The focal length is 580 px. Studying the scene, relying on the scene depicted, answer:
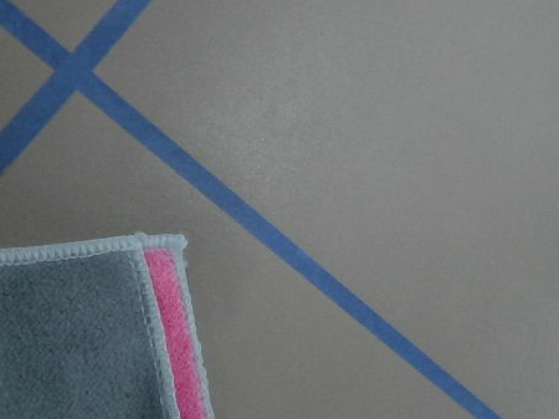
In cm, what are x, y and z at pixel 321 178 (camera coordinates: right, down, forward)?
(2.0, -1.5, 28.4)

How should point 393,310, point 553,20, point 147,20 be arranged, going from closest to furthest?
point 147,20, point 393,310, point 553,20

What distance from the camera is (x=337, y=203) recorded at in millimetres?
288

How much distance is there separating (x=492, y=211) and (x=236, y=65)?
0.186 m

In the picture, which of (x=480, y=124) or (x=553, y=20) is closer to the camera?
(x=480, y=124)

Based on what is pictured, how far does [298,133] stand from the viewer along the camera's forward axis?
0.281m

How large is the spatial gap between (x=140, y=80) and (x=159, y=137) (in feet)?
0.082

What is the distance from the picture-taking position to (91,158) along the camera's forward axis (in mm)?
222

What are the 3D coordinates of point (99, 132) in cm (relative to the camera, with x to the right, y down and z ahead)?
(-7.1, -3.0, 22.6)

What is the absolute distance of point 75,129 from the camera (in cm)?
22.1

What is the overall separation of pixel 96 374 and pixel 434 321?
18.4cm

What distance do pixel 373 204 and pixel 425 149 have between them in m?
0.054

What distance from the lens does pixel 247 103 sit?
267 mm

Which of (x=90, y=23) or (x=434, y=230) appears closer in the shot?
(x=90, y=23)

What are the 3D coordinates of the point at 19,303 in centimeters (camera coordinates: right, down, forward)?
(-8.8, 3.2, 19.2)

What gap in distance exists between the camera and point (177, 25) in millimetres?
253

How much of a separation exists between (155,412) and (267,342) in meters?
0.059

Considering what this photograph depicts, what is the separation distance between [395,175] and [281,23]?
100 millimetres

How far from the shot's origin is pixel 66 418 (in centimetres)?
19.5

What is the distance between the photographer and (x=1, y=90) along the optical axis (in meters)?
0.208

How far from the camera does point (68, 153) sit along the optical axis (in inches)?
8.57

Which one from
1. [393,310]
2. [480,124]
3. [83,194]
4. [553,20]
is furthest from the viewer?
[553,20]

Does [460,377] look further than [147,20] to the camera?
Yes
